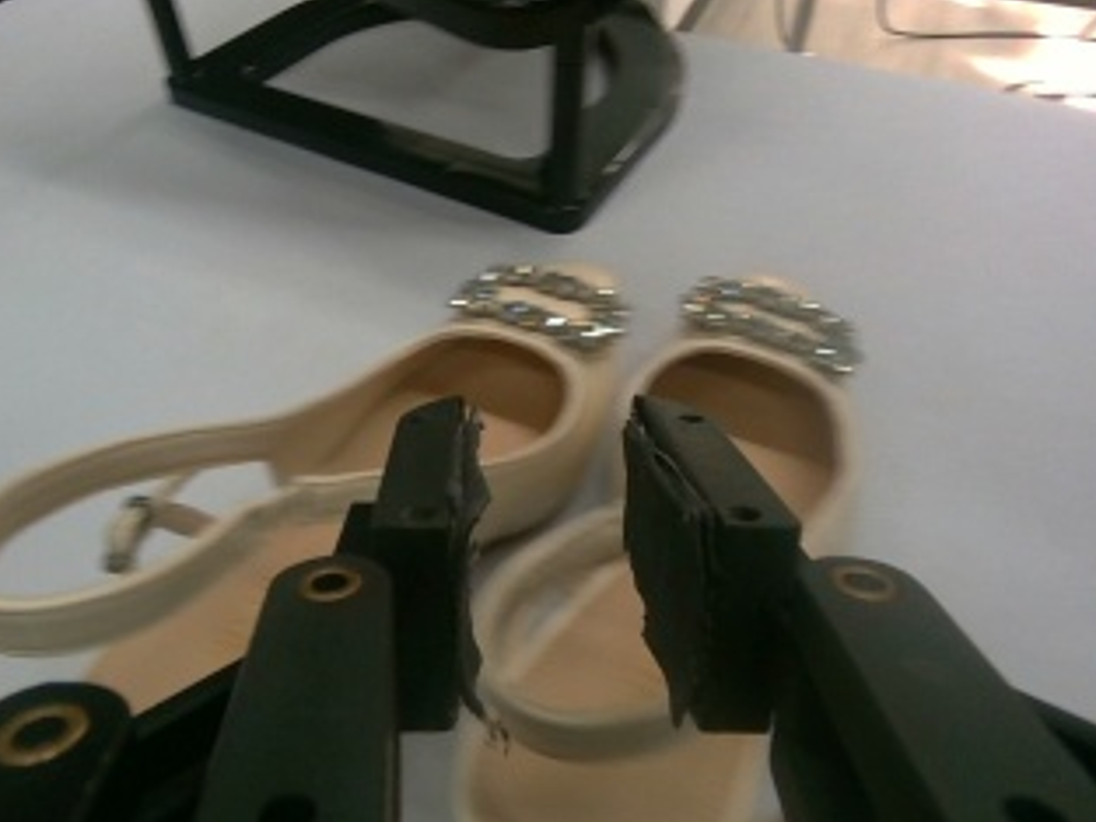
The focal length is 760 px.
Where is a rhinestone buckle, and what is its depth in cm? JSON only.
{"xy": [586, 334], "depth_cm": 25.0}
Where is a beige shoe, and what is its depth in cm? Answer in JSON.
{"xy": [519, 355], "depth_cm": 25.0}
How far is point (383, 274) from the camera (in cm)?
33.6
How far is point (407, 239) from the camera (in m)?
0.351
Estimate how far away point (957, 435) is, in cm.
27.0
